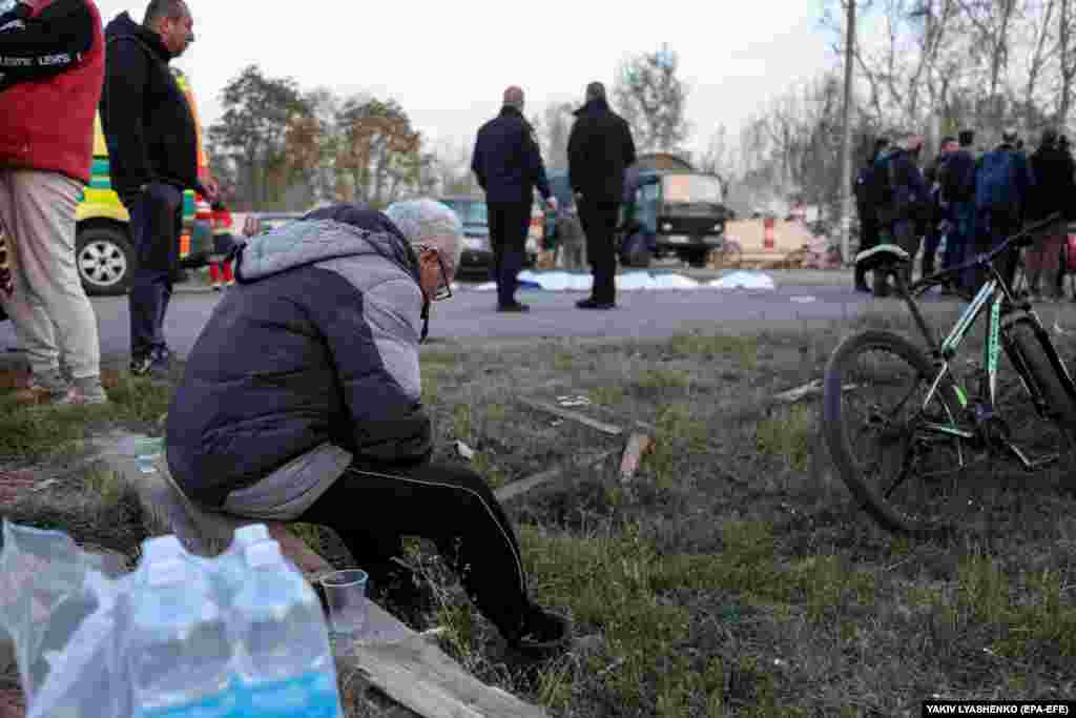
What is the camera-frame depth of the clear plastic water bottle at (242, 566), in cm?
164.9
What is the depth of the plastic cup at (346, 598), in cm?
253.3
